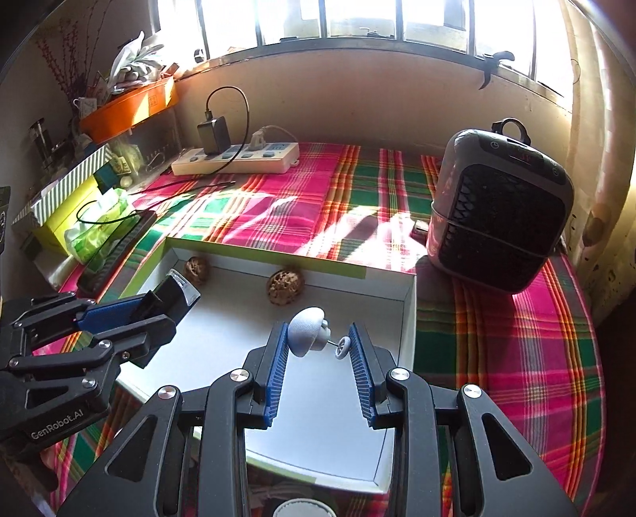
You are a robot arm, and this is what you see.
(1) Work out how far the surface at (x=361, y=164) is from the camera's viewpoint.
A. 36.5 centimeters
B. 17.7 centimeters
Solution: A
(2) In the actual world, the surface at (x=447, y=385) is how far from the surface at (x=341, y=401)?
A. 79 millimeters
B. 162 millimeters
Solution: A
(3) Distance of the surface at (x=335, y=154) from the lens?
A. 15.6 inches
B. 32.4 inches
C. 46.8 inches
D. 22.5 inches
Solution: A
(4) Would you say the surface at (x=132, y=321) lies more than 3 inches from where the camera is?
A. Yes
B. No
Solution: A
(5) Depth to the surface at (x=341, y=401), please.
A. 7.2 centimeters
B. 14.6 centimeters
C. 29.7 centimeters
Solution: B
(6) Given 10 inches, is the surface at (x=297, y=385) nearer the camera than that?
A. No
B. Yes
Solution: B
